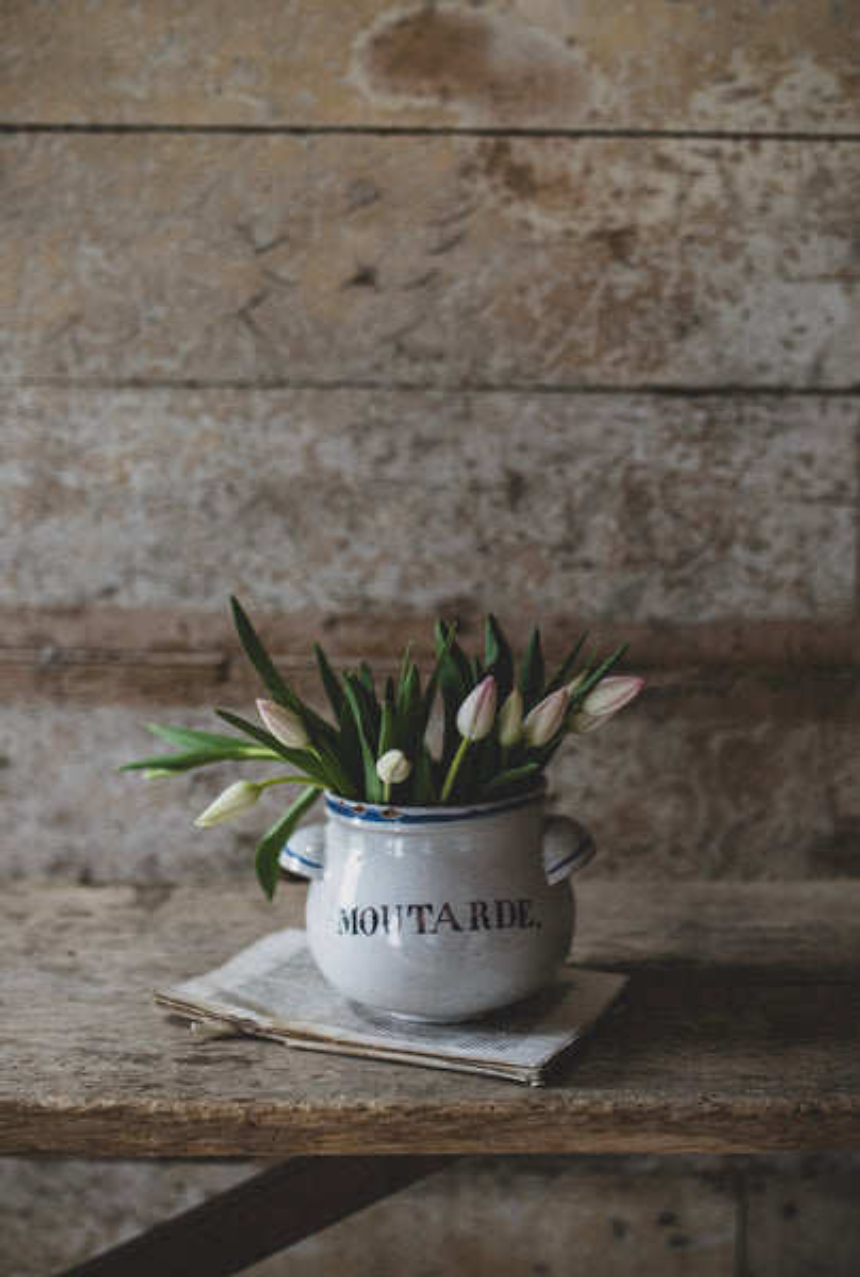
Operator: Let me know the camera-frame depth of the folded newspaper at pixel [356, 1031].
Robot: Roughly 40.3 inches.
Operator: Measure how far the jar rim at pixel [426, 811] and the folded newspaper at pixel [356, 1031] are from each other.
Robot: Roughly 5.4 inches.
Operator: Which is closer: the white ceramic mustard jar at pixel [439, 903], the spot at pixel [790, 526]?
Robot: The white ceramic mustard jar at pixel [439, 903].
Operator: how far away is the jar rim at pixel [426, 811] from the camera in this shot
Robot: Roughly 39.5 inches.
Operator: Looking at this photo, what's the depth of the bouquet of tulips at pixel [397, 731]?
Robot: Roughly 40.2 inches.
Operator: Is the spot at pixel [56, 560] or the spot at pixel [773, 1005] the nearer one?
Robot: The spot at pixel [773, 1005].
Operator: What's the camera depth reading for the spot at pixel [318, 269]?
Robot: Roughly 53.3 inches.
